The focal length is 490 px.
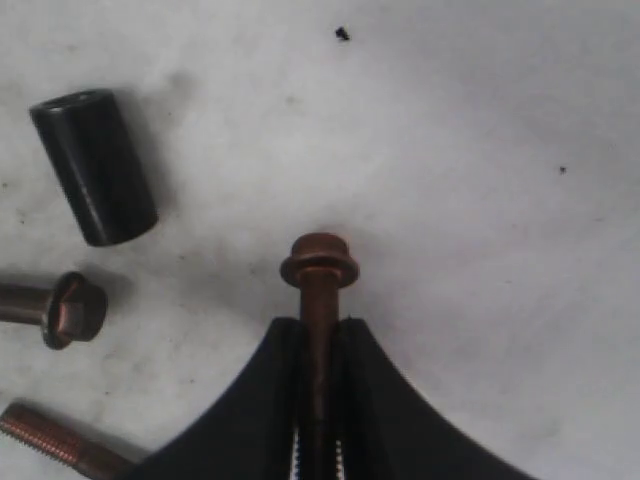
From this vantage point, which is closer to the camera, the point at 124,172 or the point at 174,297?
the point at 124,172

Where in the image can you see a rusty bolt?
(320, 269)

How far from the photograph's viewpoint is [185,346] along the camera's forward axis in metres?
0.16

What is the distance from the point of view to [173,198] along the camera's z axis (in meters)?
0.14

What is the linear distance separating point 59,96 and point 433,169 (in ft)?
0.33

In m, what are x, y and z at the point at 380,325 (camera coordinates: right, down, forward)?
(0.020, 0.035, 0.162)

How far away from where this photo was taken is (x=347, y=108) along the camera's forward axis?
13.1cm

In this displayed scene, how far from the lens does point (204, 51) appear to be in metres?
0.12

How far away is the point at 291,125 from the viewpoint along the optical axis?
0.432 ft

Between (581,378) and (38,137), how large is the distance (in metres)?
0.19

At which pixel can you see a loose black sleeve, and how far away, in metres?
(94, 165), 0.123 metres

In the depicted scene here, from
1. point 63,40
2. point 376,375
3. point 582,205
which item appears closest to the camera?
point 376,375

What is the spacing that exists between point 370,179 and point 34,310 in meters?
0.10

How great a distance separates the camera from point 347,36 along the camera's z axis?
123mm

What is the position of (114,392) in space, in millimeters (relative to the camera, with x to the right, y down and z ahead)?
(-69, 59, 167)

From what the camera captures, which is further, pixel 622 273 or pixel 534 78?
pixel 622 273

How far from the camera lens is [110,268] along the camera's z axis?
0.15 m

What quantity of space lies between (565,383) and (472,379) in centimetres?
3.5

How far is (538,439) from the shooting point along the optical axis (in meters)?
0.19
